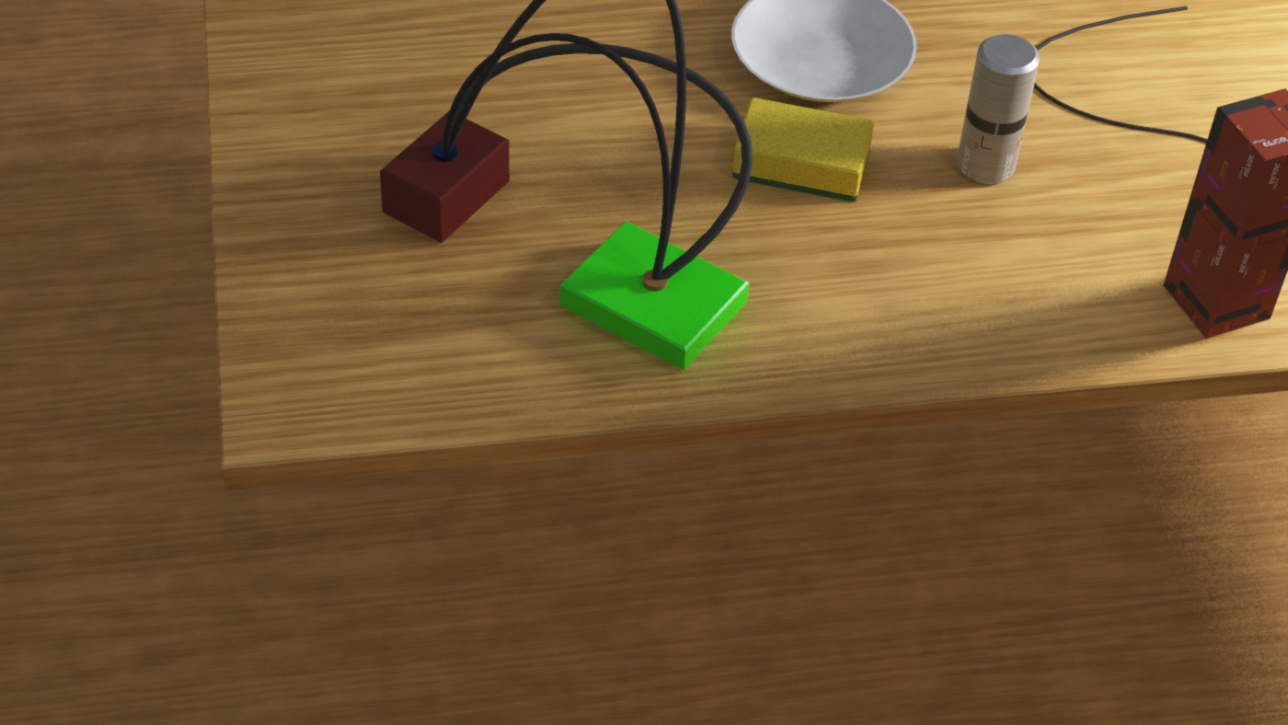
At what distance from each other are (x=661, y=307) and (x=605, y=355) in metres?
0.061

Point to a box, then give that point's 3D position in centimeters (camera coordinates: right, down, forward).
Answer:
(1236,220), at (47.2, -11.3, 178.2)

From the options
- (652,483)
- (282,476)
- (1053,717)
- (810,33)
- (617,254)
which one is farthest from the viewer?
(652,483)

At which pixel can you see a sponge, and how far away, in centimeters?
(806, 149), 195.6 centimeters

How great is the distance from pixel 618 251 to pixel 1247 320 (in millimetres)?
531

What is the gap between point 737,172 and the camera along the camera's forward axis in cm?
197.3

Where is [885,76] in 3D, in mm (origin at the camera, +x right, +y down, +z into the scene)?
(223, -264, 2065)

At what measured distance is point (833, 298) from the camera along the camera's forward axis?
188.6 centimetres

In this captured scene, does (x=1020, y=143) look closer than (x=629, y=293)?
No

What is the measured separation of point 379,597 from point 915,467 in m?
0.650

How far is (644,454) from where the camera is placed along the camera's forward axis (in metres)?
2.635

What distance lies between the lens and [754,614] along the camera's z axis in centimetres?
248.5

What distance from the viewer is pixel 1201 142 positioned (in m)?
2.040

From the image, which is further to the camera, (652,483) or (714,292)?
(652,483)

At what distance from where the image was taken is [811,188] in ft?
6.452

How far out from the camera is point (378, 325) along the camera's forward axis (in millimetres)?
1843

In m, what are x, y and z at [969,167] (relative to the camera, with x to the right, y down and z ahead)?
(0.289, -0.173, 1.981)

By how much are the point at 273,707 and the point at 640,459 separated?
0.529m

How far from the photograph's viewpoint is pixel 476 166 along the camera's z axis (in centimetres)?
190.2
